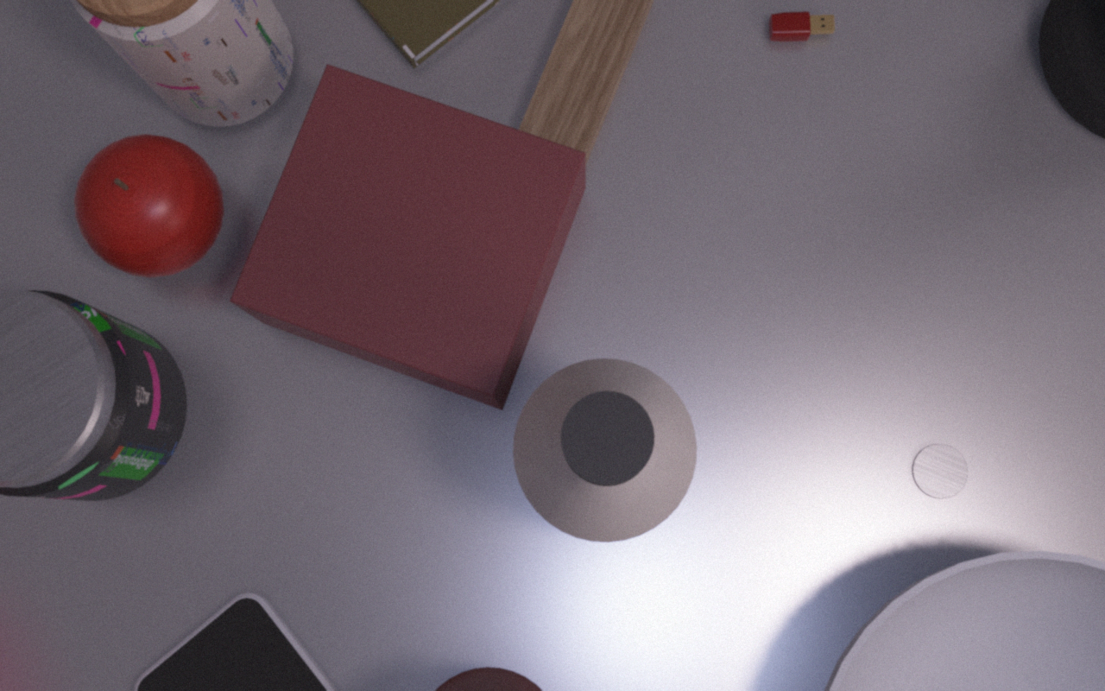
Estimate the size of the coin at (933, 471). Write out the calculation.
Real size ≈ 2.5 cm
Edges: (912, 471), (967, 471)
Apparent size = 967 - 912 = 55 px
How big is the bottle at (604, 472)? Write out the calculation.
Real size ≈ 6.6 cm
Edges: (604, 358), (604, 542)
Apparent size = 542 - 358 = 184 px
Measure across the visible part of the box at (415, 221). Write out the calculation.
Real size ≈ 11.8 cm
Edges: (365, 360), (456, 108)
Apparent size = √((456 - 365)² + (360 - 108)²) = 268 px
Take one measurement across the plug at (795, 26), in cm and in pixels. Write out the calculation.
Real size ≈ 3.2 cm
Edges: (769, 27), (833, 25)
Apparent size = √((833 - 769)² + (27 - 25)²) = 64 px
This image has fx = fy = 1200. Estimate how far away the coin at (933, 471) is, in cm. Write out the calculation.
Distance = focal length × real size / apparent size = 1200 × 2.5 / 55 = 54.5 cm
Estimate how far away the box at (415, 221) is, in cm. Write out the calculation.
Distance = focal length × real size / apparent size = 1200 × 11.8 / 268 = 52.8 cm
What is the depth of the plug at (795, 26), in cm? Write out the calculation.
Distance = focal length × real size / apparent size = 1200 × 3.2 / 64 = 60.0 cm
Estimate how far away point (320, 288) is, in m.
0.521
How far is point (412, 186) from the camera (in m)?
0.527
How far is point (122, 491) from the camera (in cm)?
55.0
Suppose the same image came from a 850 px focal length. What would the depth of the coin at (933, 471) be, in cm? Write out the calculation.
Distance = focal length × real size / apparent size = 850 × 2.5 / 55 = 38.6 cm
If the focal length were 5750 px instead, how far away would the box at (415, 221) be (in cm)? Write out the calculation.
Distance = focal length × real size / apparent size = 5750 × 11.8 / 268 = 253.2 cm
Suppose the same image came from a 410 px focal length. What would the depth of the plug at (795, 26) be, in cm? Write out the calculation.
Distance = focal length × real size / apparent size = 410 × 3.2 / 64 = 20.5 cm
